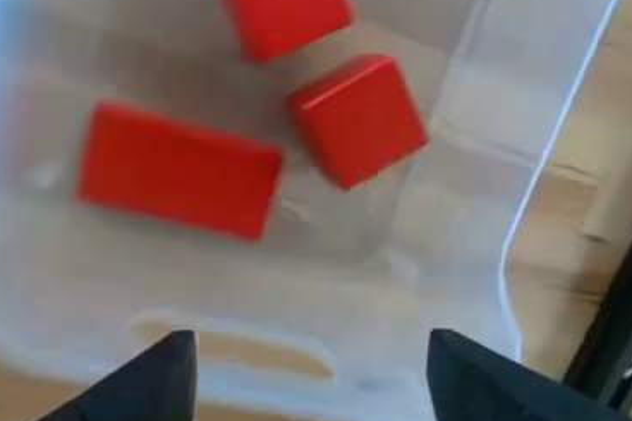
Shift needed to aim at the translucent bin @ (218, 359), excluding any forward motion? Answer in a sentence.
The planar move that aligns the end effector with the translucent bin @ (218, 359) is 2.9 cm to the left and 6.1 cm down.
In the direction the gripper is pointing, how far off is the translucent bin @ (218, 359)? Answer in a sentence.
The along-axis distance from the fingertips to the translucent bin @ (218, 359) works out to 10.0 cm.
